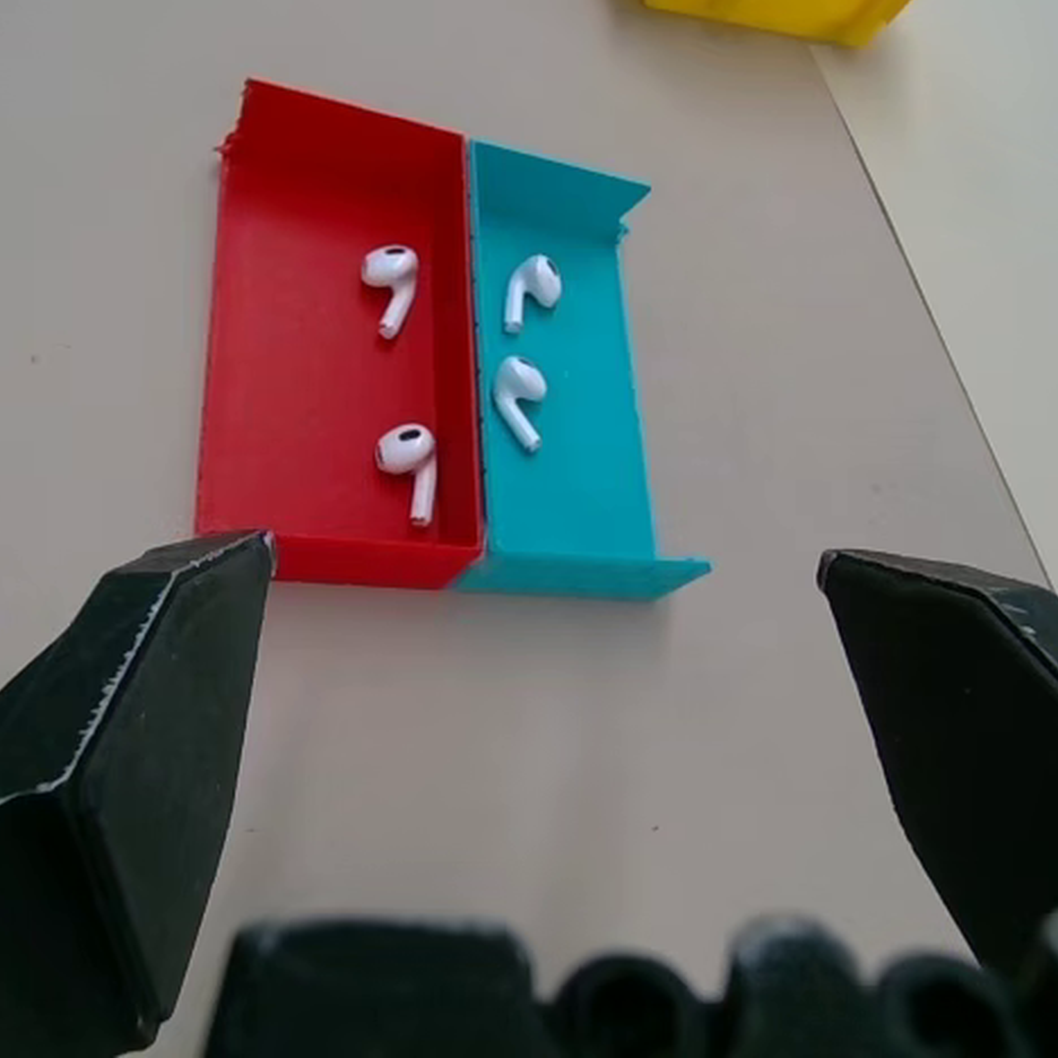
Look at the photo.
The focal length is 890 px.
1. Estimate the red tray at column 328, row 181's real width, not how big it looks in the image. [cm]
I'd estimate 7.9 cm.
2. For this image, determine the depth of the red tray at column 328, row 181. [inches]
About 11.8 in from the camera.
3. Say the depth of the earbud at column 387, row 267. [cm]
About 28.4 cm from the camera.
